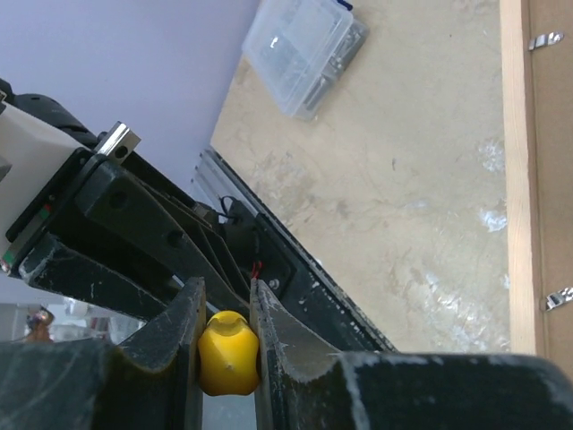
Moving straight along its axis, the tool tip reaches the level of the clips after 2 inches.
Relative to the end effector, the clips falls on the right.
